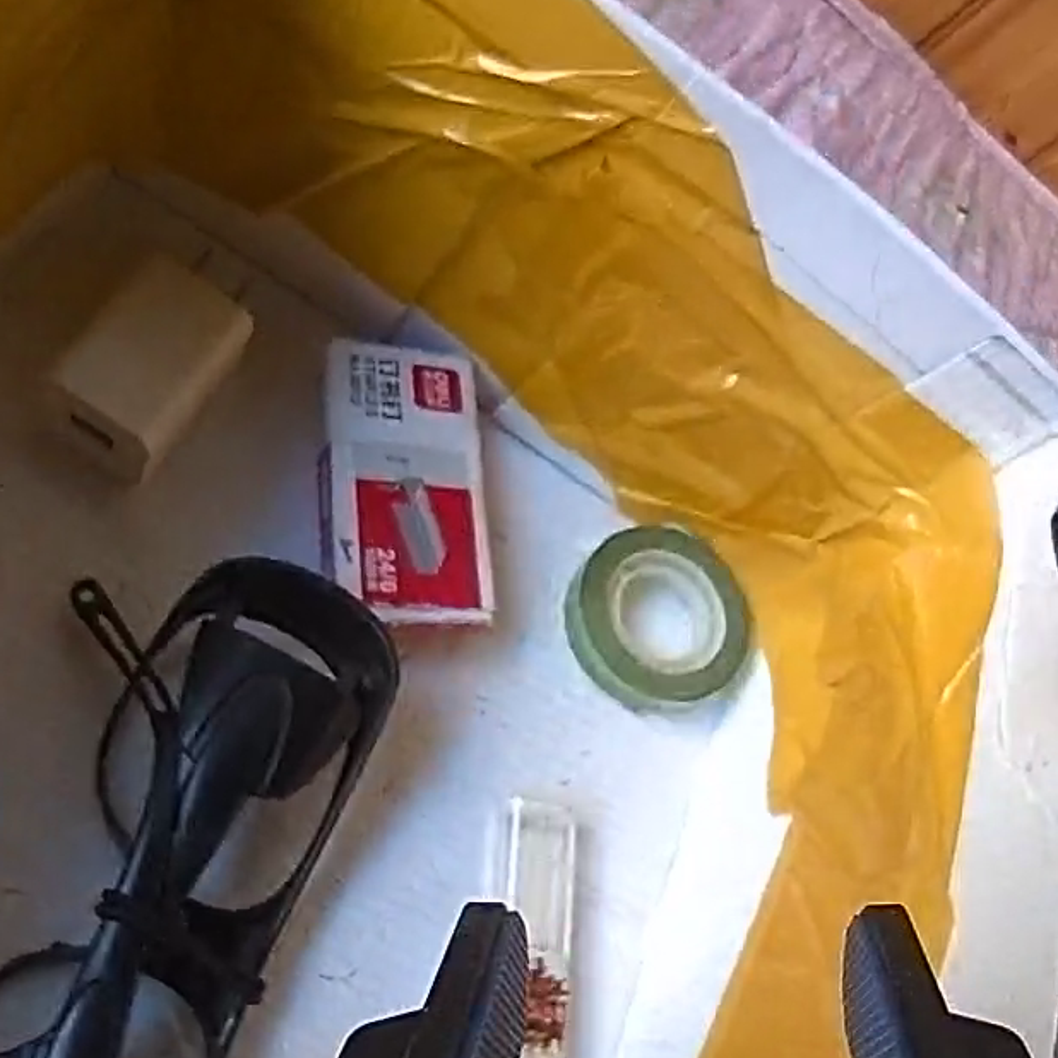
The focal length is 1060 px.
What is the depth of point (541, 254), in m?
0.22
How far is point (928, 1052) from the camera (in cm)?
9.0
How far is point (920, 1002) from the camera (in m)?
0.10
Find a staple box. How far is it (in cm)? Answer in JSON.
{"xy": [408, 529], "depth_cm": 22.9}
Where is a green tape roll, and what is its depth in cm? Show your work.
Pixel: (659, 618)
Edge pixels: (622, 531), (692, 709)
Size in the image = √((692 - 622)² + (709 - 531)²) = 191 px
Actual size ≈ 5.0 cm
Distance = focal length · actual size / size in the image = 1060 · 5.0 / 191 = 27.7 cm
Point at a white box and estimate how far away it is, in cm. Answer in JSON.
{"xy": [913, 281], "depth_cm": 19.8}
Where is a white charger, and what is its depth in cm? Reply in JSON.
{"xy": [151, 367], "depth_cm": 19.7}
